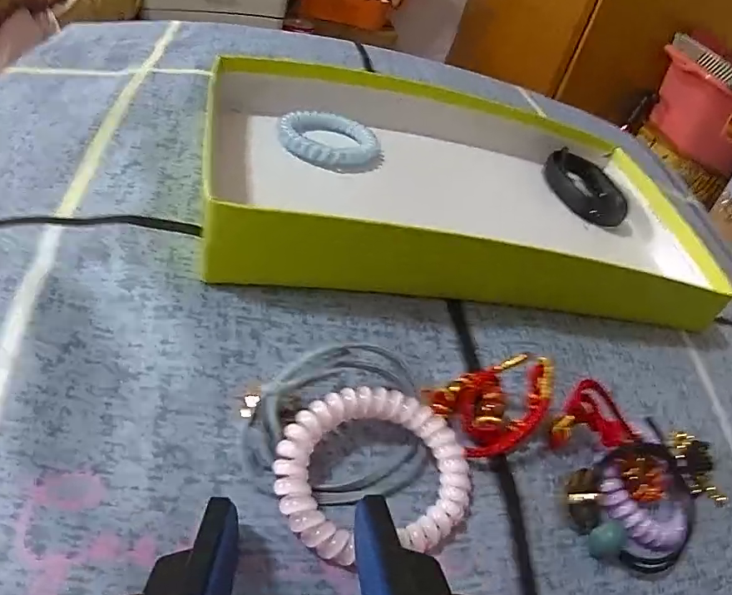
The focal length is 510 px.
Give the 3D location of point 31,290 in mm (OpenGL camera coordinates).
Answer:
(-111, 6, -146)

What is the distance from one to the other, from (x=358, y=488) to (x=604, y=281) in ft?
0.46

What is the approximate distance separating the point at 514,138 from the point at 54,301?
283mm

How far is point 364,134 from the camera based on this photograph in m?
0.27

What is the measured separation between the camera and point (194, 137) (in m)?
0.24

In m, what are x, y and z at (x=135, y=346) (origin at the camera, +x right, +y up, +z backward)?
(-0.071, -0.014, -0.146)

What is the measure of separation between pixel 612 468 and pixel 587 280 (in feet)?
0.26

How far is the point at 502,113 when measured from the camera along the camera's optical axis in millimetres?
307

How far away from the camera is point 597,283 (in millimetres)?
205

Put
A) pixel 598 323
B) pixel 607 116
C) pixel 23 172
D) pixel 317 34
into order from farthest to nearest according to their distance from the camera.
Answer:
pixel 317 34
pixel 607 116
pixel 598 323
pixel 23 172

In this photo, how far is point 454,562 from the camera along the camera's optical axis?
125 mm

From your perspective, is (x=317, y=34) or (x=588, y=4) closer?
(x=588, y=4)

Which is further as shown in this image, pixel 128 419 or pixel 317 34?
pixel 317 34

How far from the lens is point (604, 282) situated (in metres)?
0.20

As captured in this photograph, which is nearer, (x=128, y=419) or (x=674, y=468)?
(x=128, y=419)

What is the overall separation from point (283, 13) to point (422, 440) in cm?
134.9

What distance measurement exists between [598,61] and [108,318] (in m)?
1.19

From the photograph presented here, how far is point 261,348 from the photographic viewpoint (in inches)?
6.23

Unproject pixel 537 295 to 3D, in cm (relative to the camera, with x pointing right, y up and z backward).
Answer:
(7.1, 0.3, -20.4)

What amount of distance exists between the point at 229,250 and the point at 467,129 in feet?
0.67

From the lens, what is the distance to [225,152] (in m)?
0.23

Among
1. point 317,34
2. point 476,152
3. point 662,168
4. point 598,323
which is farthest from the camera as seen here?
point 317,34

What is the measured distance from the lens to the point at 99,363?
0.451 feet
